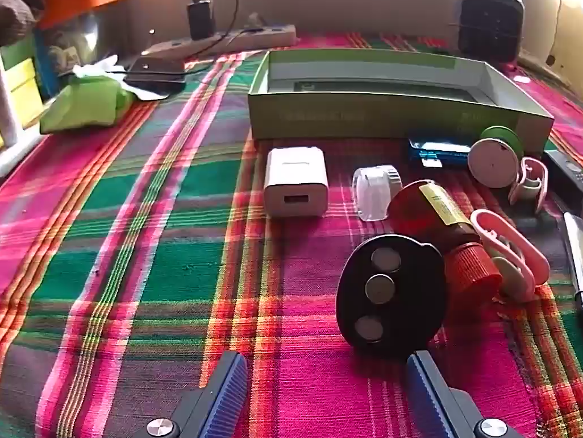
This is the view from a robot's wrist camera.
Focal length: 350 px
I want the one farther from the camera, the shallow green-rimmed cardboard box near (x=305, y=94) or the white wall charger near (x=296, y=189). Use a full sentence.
In this photo, of the shallow green-rimmed cardboard box near (x=305, y=94) and the white wall charger near (x=296, y=189), the more distant one is the shallow green-rimmed cardboard box.
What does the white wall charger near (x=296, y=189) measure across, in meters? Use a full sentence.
The white wall charger near (x=296, y=189) is approximately 0.031 meters in width.
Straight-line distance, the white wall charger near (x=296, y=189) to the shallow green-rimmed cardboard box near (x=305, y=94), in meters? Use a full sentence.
The Euclidean distance from the white wall charger near (x=296, y=189) to the shallow green-rimmed cardboard box near (x=305, y=94) measures 0.088 meters.
